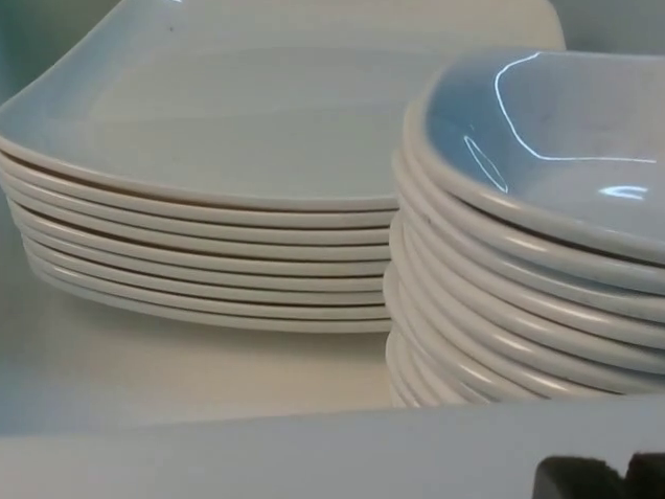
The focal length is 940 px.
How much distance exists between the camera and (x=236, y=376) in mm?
369

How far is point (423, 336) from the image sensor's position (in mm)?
226

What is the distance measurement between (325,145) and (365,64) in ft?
0.306

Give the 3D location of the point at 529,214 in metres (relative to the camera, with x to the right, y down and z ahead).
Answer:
(0.040, -0.007, 0.198)

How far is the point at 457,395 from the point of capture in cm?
22.4

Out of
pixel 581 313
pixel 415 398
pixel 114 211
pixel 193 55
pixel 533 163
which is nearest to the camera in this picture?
pixel 581 313

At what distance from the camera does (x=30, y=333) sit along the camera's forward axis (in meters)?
0.392

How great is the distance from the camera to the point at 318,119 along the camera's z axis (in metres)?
0.427

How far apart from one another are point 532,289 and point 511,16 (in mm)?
323

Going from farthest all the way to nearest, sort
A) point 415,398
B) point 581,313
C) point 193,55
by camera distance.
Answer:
point 193,55
point 415,398
point 581,313

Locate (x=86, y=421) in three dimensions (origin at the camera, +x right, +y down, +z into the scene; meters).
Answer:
(-0.092, 0.064, 0.344)

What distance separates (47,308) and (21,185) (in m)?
0.072

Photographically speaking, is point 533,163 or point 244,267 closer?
point 533,163

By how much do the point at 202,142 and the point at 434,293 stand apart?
0.685 feet

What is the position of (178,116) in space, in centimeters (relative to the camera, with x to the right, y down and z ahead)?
(-7.0, -6.1, 42.8)

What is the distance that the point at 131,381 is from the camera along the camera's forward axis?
0.366 m

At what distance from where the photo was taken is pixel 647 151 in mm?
283

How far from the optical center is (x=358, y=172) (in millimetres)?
381

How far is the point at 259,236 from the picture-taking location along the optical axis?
0.348m

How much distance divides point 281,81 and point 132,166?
113 mm

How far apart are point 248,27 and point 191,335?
0.679 feet

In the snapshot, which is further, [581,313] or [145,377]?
[145,377]
